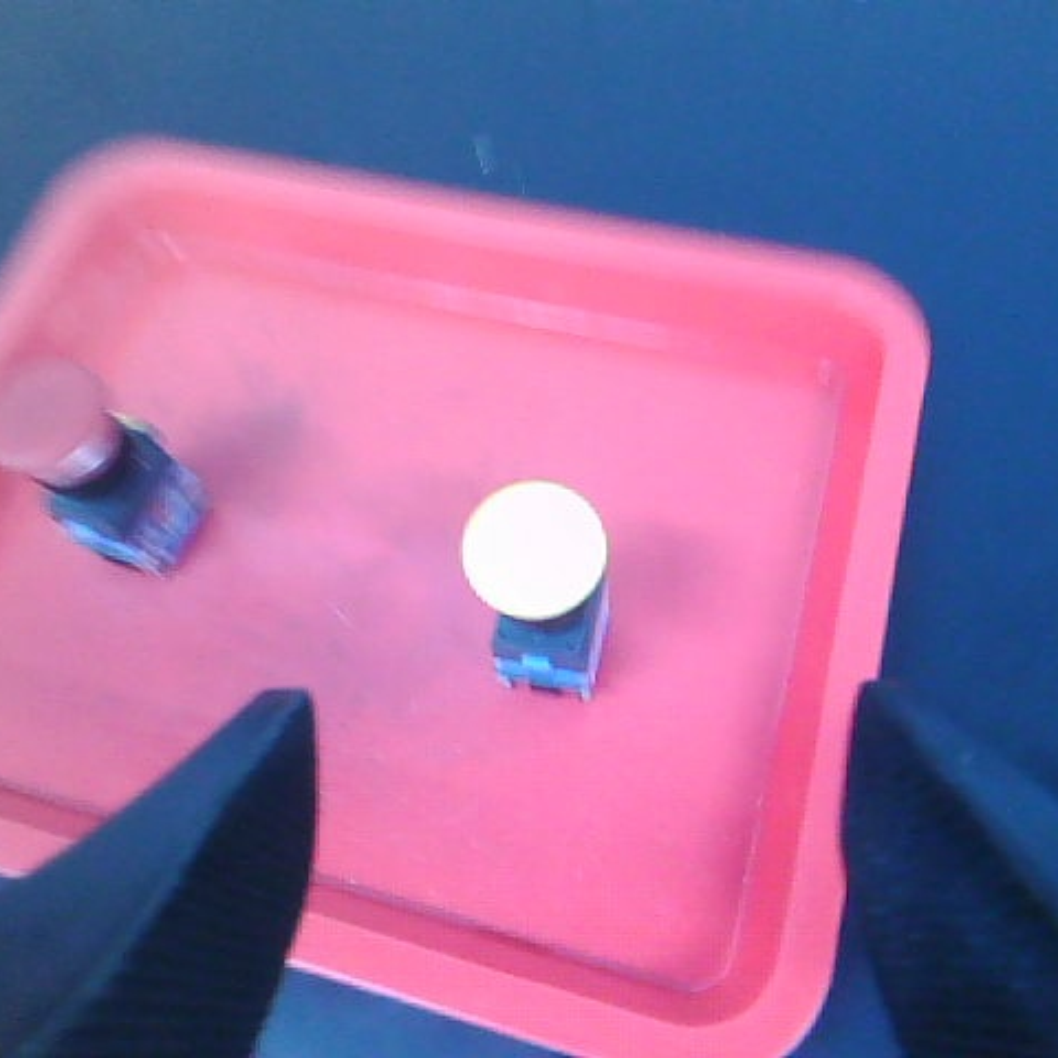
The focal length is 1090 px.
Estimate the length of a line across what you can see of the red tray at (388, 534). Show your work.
True size ~ 27.2 cm
Edges: (313, 969), (448, 193)
Size in the image = sqrt((448 - 313)**2 + (969 - 193)**2) = 788 px
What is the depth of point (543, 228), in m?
0.408
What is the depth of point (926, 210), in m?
0.441
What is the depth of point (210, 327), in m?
0.432
